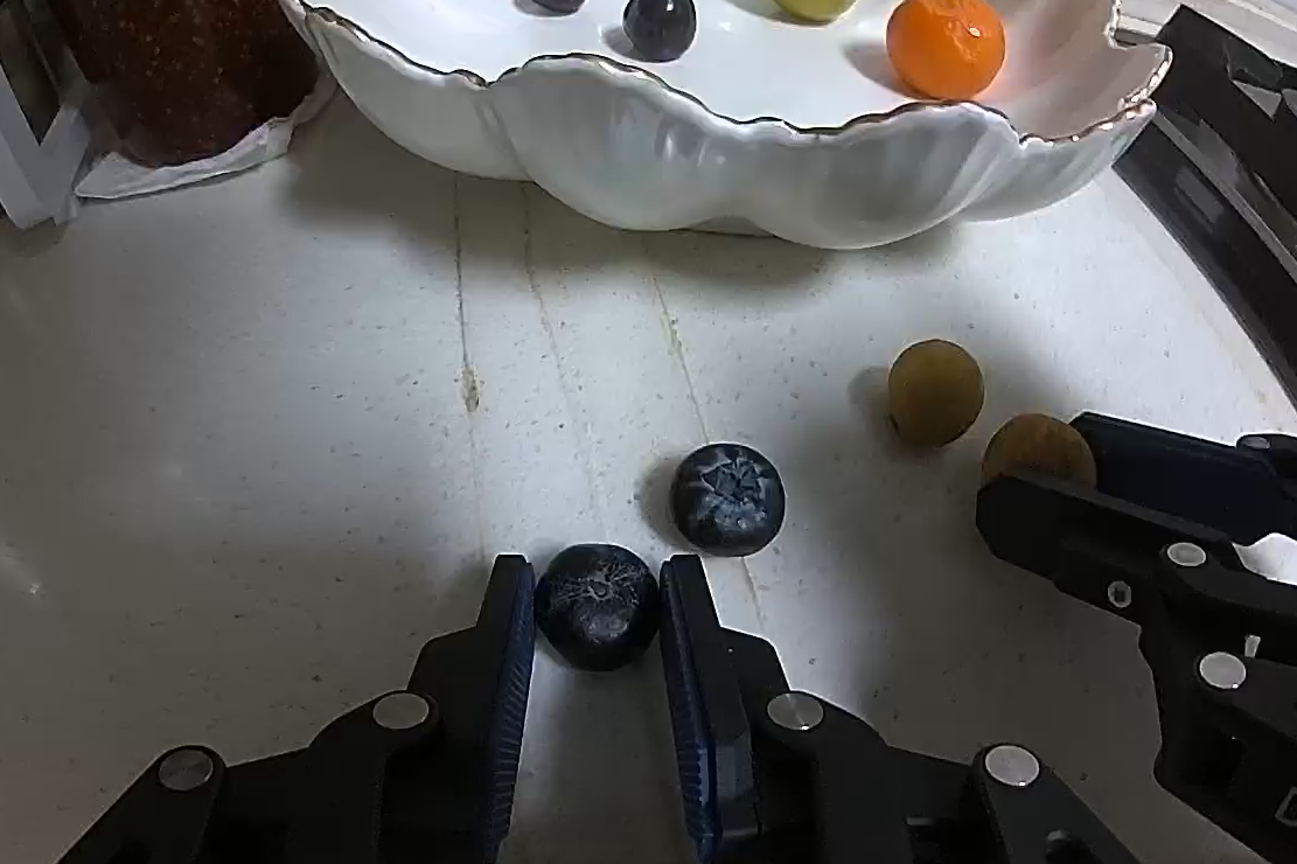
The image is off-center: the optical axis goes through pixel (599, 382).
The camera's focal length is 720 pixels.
Question: Give me the signed offset of the dark berry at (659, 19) from the camera along each of the axes x right, y down, z forward, in cm.
Answer: (2.2, -13.0, 22.4)

Question: so where's the dark blueberry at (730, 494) relative to the camera? x, y, z please, in cm, axes x right, y down, z forward.
Answer: (2.4, 1.8, 12.7)

